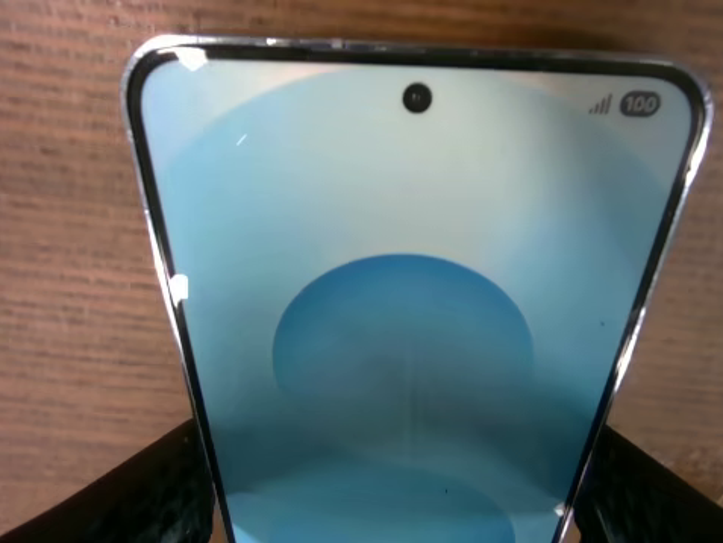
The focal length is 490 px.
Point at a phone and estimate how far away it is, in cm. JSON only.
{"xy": [416, 197], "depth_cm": 6.4}
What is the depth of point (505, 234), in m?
0.067
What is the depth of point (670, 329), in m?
0.085
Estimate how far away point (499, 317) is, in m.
0.073
